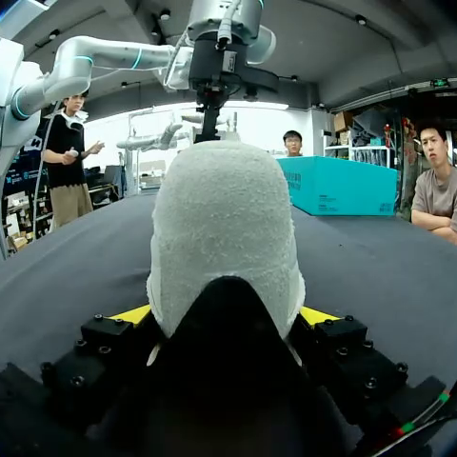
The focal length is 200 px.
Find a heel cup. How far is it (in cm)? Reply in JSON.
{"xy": [225, 229], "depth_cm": 7.1}
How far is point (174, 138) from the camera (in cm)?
175.8
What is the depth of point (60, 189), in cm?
110.5
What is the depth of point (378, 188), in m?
0.41
